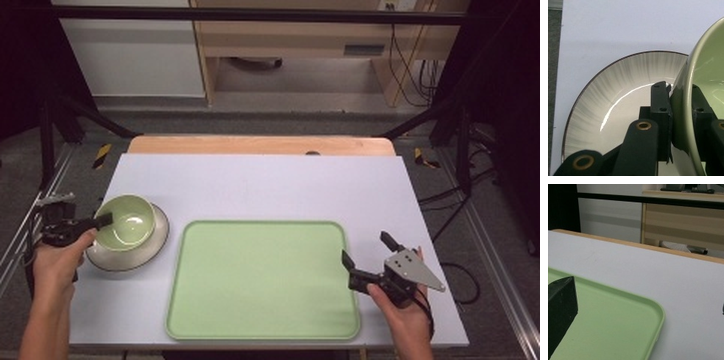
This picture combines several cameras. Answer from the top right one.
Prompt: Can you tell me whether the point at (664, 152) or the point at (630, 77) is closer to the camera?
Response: The point at (664, 152).

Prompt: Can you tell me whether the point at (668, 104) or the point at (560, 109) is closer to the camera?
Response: The point at (668, 104).

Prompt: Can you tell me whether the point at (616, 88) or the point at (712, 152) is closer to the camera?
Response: The point at (712, 152).

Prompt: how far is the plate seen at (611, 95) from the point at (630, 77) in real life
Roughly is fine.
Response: 27 millimeters.

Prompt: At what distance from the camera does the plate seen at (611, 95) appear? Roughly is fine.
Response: 176 millimeters.

